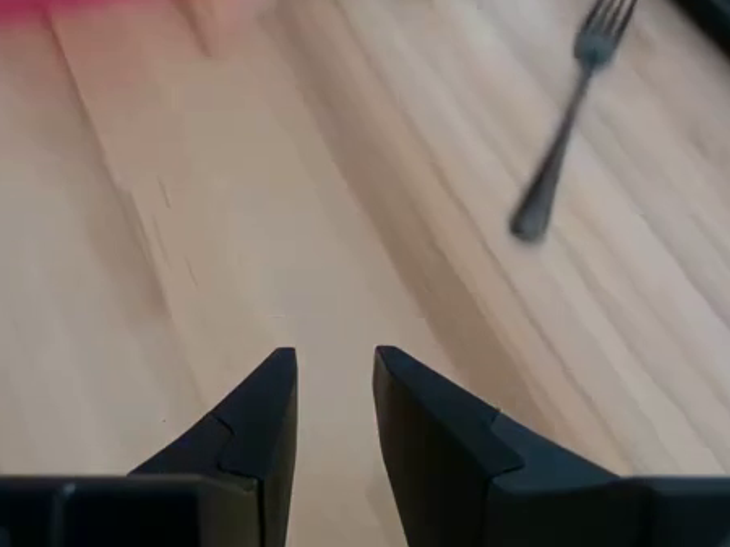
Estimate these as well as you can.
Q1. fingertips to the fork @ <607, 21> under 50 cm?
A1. Yes.

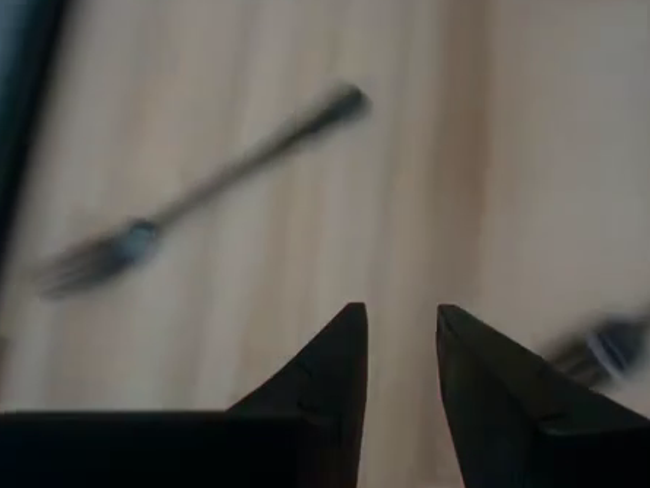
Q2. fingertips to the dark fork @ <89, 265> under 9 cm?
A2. No.

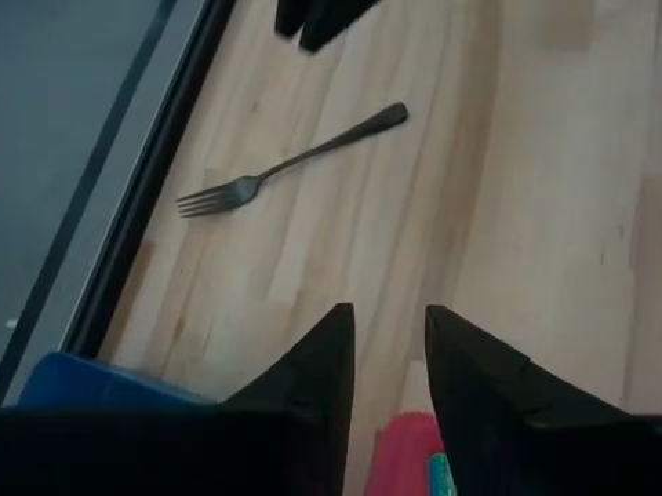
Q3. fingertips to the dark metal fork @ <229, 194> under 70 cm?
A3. Yes.

